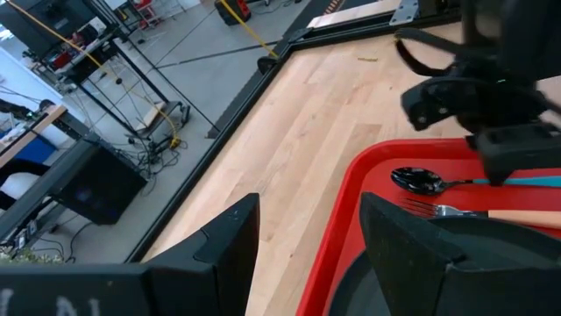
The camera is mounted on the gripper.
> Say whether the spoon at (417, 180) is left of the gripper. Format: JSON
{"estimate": false}
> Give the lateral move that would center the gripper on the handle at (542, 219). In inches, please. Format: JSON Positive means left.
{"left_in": -9.8}
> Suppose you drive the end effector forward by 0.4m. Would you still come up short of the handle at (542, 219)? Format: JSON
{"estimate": false}
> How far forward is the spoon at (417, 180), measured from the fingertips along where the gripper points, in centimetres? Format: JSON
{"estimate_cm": 23.0}
